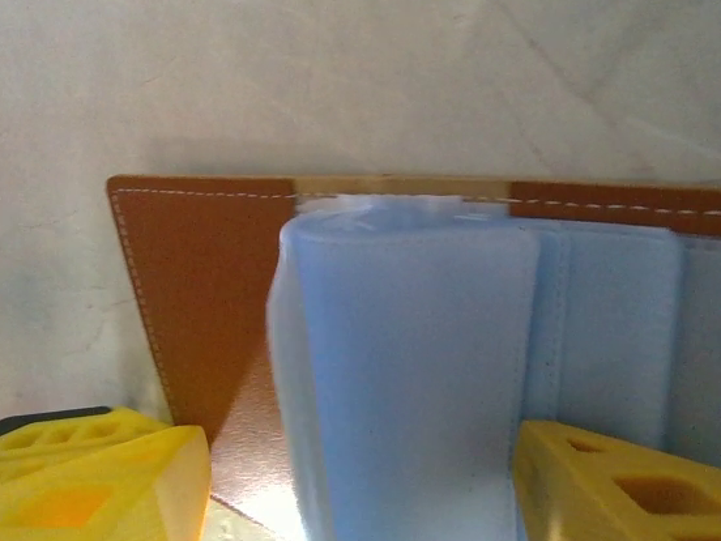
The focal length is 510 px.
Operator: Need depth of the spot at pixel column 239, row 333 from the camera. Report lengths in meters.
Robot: 0.125 meters
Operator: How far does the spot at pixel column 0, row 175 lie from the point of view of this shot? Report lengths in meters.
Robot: 0.187 meters
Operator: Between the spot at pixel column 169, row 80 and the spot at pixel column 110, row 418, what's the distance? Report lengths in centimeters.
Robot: 10.8 centimeters
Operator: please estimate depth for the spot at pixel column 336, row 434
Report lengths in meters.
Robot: 0.105 meters
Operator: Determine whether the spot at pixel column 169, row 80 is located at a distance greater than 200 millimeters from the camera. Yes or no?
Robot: no
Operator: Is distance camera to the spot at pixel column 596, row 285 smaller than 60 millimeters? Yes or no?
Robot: no
